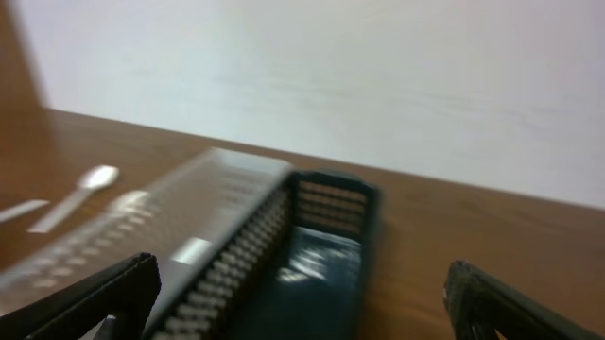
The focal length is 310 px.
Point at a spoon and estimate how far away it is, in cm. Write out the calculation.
Position in the image: (99, 178)
Edge pixels: (30, 231), (113, 167)
Apparent size = sqrt((113 - 30)^2 + (231 - 167)^2) = 105 px
Real size: about 16.2 cm
Depth = focal length * real size / apparent size = 310 * 16.2 / 105 = 47.8 cm
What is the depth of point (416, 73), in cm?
50.7
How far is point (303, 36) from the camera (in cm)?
55.0
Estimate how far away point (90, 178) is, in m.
0.52
